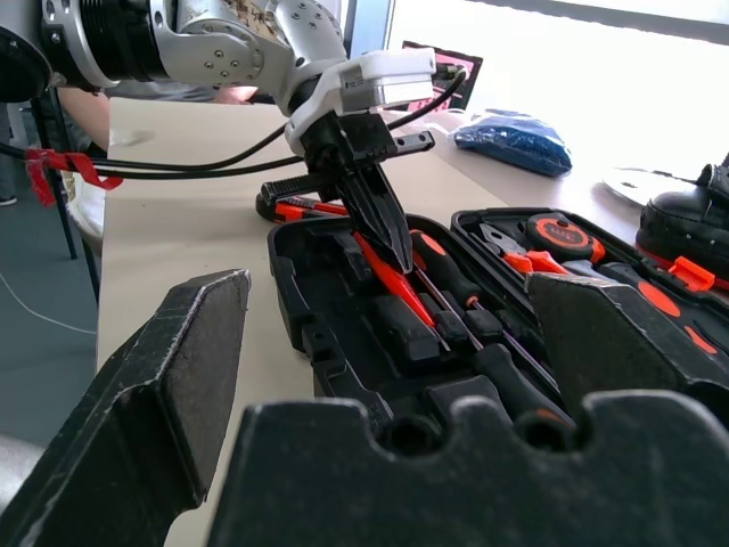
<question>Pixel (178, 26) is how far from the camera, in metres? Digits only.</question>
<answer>0.270</answer>
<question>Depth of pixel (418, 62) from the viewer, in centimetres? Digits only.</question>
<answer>22.6</answer>
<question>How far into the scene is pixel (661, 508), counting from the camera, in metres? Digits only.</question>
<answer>0.042</answer>
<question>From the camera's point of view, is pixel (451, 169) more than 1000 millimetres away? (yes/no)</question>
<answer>no</answer>
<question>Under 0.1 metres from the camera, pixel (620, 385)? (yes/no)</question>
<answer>yes</answer>
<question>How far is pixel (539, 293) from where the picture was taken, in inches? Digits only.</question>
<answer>3.9</answer>
